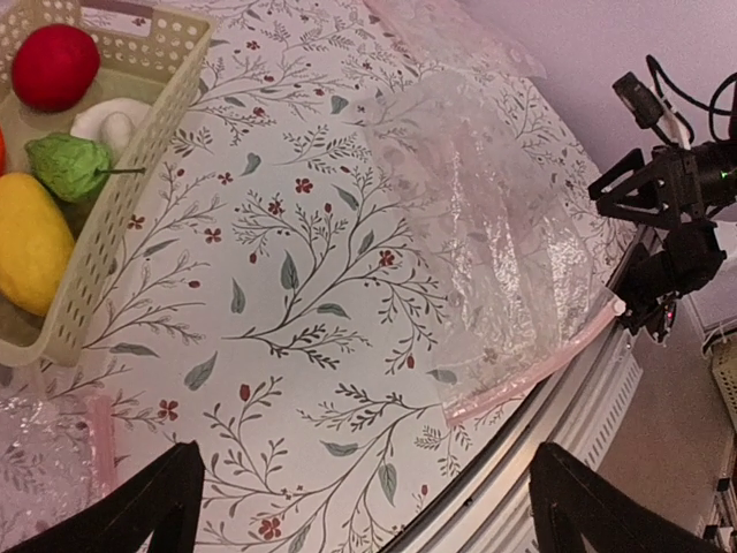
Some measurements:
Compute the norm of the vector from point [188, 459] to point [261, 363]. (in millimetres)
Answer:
179 mm.
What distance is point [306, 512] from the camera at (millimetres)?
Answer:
233 mm.
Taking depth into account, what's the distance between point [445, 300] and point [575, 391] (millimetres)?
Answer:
190 mm.
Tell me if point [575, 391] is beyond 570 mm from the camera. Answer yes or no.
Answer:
No.
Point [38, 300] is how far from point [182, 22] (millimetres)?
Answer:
244 mm.
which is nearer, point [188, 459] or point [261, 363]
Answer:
Point [188, 459].
